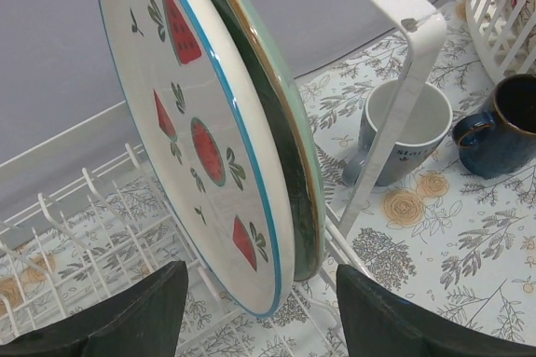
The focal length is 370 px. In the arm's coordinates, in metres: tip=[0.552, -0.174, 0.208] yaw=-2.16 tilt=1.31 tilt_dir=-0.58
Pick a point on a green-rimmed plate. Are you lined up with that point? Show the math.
Green-rimmed plate: pixel (276, 88)
Going straight down, the gripper lands at: (265, 299)
Offset right in the picture ~ 0.008 m
Offset up in the picture ~ 0.039 m
Picture right, in the arm's axes = (cos(yaw), sin(yaw)) = (cos(-2.16), sin(-2.16)) = (-0.556, -0.831)
Picture up, in the arm's axes = (-sin(yaw), cos(yaw)) = (0.831, -0.556)
Move = offset right * picture right + offset up * picture up = 0.008 * (-0.556, -0.831) + 0.039 * (0.831, -0.556) = (0.028, -0.028) m
New position = tip + move = (0.552, -0.174) + (0.028, -0.028) = (0.580, -0.202) m
Distance to move = sqrt(0.028**2 + (-0.028)**2) = 0.040 m
Lined up (within 0.02 m)? 0.040 >= 0.02, so no
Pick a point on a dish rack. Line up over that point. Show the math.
Dish rack: pixel (94, 237)
Going straight down, the gripper lands at: (265, 299)
Offset right in the picture ~ -0.173 m
Offset up in the picture ~ 0.094 m
Picture right, in the arm's axes = (cos(yaw), sin(yaw)) = (cos(-2.16), sin(-2.16)) = (-0.556, -0.831)
Picture up, in the arm's axes = (-sin(yaw), cos(yaw)) = (0.831, -0.556)
Move = offset right * picture right + offset up * picture up = -0.173 * (-0.556, -0.831) + 0.094 * (0.831, -0.556) = (0.174, 0.091) m
New position = tip + move = (0.552, -0.174) + (0.174, 0.091) = (0.726, -0.083) m
Distance to move = sqrt(0.174**2 + 0.091**2) = 0.196 m
Lined up already (within 0.02 m)? 0.196 >= 0.02, so no
